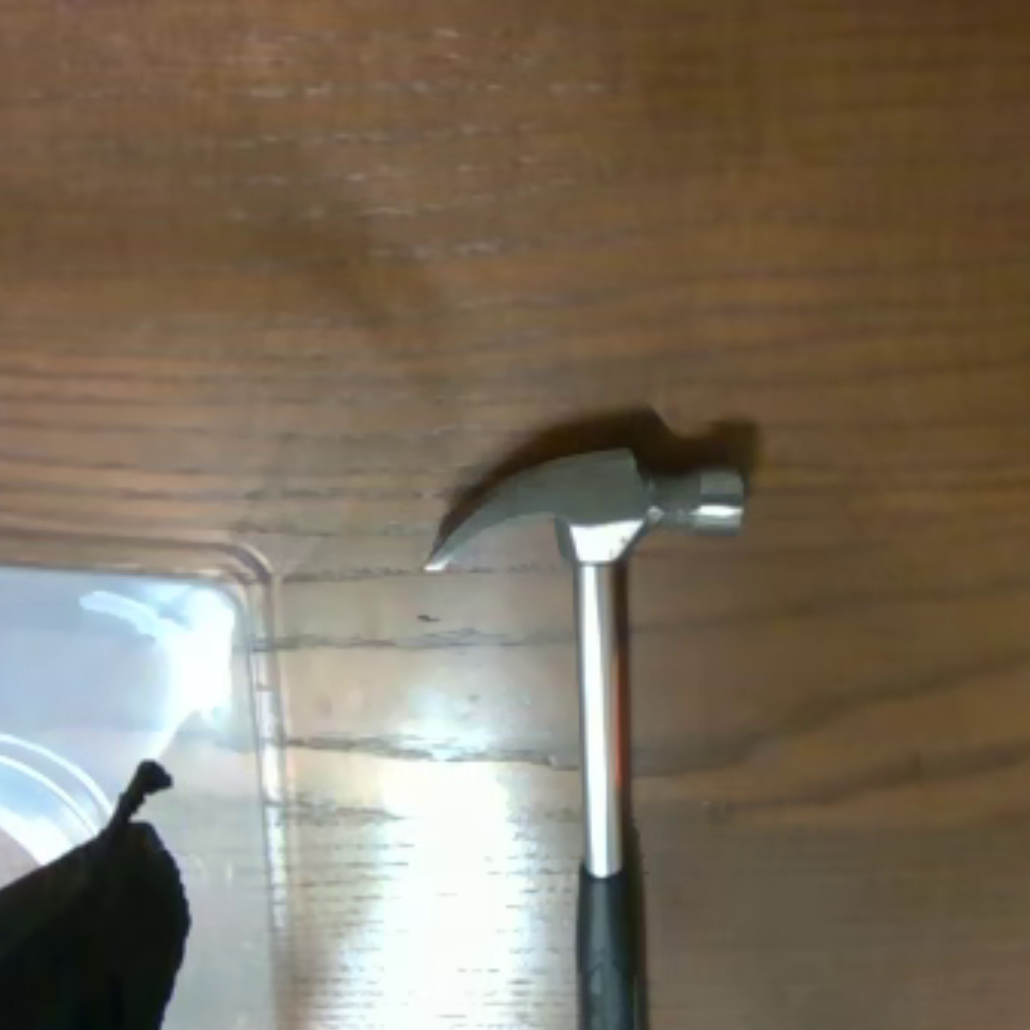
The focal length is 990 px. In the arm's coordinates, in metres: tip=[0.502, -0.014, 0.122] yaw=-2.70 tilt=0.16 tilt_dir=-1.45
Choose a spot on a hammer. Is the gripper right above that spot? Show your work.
Hammer: pixel (604, 501)
Spot straight below the gripper: (594, 558)
Offset right in the picture ≈ 0.002 m
Offset up in the picture ≈ 0.012 m
Picture right, in the arm's axes = (cos(yaw), sin(yaw)) = (cos(-2.70), sin(-2.70)) = (-0.904, -0.427)
Picture up, in the arm's axes = (-sin(yaw), cos(yaw)) = (0.427, -0.904)
Move = offset right × picture right + offset up × picture up = 0.002 × (-0.904, -0.427) + 0.012 × (0.427, -0.904) = (0.003, -0.012) m
New position = tip + move = (0.502, -0.014) + (0.003, -0.012) = (0.505, -0.026) m
Distance to move = √(0.003² + (-0.012)²) = 0.012 m
Lined up (within 0.02 m)? 0.012 < 0.02, so yes
